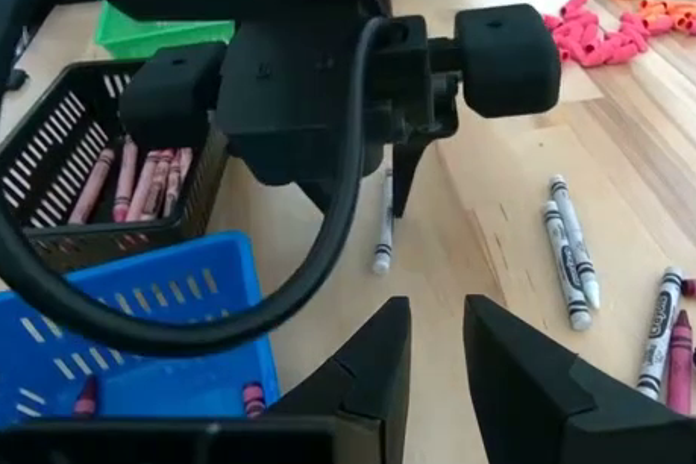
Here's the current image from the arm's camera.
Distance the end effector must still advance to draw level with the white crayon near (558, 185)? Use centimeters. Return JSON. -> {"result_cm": 18.3}
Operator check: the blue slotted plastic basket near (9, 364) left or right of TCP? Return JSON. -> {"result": "left"}
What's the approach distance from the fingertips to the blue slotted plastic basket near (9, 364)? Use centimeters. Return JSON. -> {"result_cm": 6.6}
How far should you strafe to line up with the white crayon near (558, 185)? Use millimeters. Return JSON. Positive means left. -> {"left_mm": -84}
